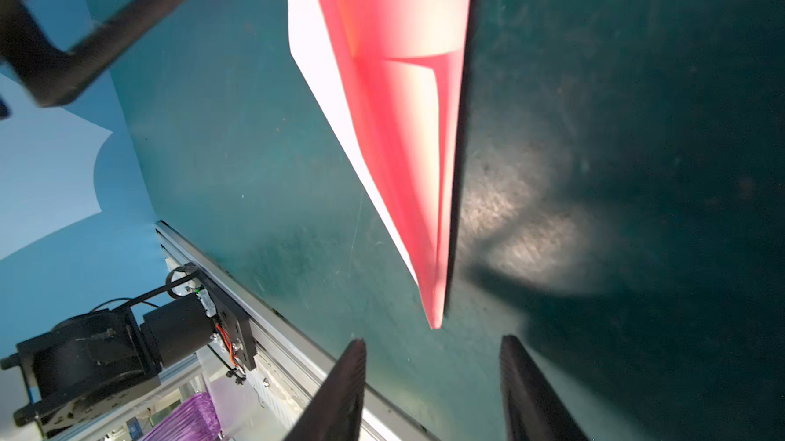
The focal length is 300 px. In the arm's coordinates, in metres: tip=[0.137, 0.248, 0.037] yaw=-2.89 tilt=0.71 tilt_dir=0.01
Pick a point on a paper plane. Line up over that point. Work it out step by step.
Paper plane: pixel (401, 80)
Where the gripper would land: (467, 309)
Gap right in the image ≈ -0.026 m
Gap up in the image ≈ 0.079 m
Image right, in the arm's axes = (cos(yaw), sin(yaw)) = (cos(-2.89), sin(-2.89)) = (-0.969, -0.249)
Image up, in the arm's axes = (-sin(yaw), cos(yaw)) = (0.249, -0.969)
Move = gap right × image right + gap up × image up = -0.026 × (-0.969, -0.249) + 0.079 × (0.249, -0.969) = (0.045, -0.070) m
New position = tip + move = (0.137, 0.248) + (0.045, -0.070) = (0.182, 0.178) m
Length of the move = √(0.045² + (-0.070)²) = 0.083 m
Already lined up (within 0.02 m)? 0.083 ≥ 0.02, so no
